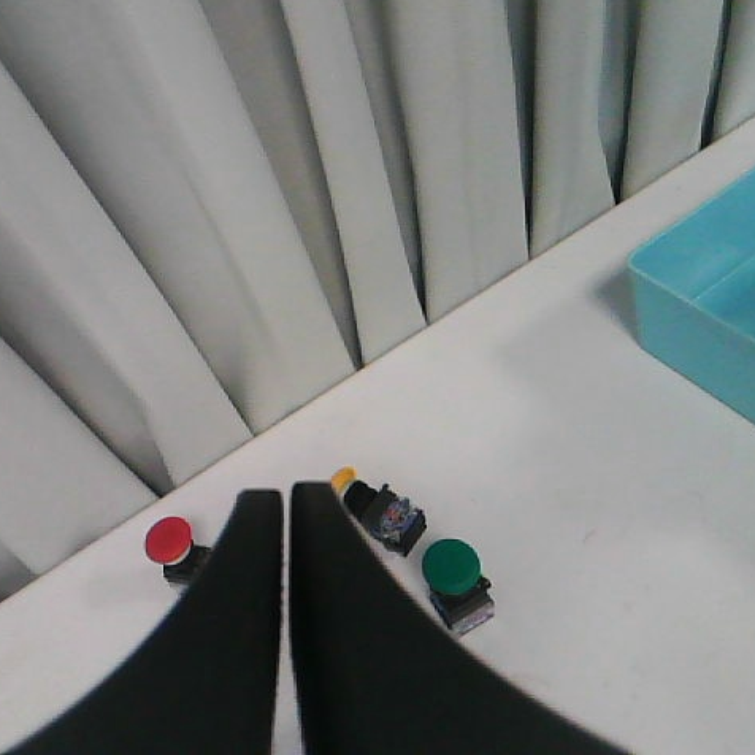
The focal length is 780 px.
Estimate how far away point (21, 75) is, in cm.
46.4
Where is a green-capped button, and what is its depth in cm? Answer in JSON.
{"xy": [452, 568], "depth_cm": 52.0}
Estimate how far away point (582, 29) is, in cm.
60.2
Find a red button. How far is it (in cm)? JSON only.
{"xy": [170, 536], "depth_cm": 60.0}
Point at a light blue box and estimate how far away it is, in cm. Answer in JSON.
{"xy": [720, 295], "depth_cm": 67.7}
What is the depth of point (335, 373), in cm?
74.0
